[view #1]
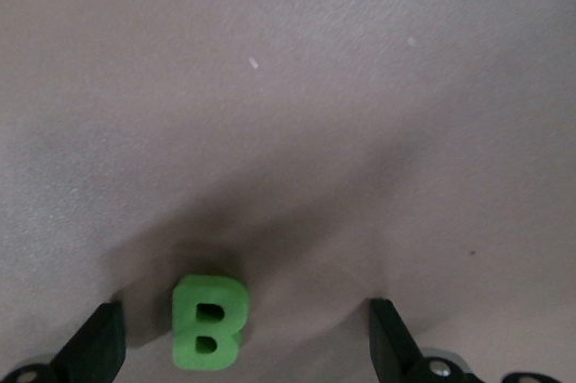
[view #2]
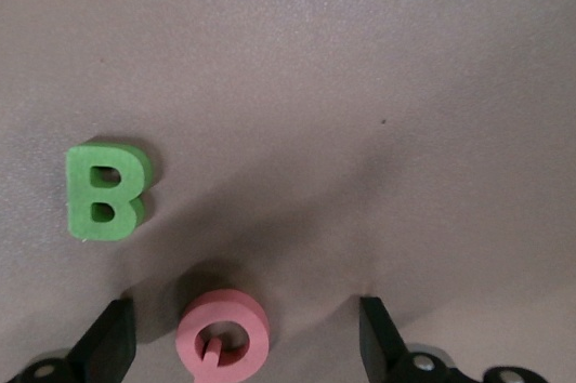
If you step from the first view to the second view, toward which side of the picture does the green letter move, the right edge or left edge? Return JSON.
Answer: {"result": "left edge"}
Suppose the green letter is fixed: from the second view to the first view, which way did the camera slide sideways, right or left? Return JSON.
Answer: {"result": "left"}
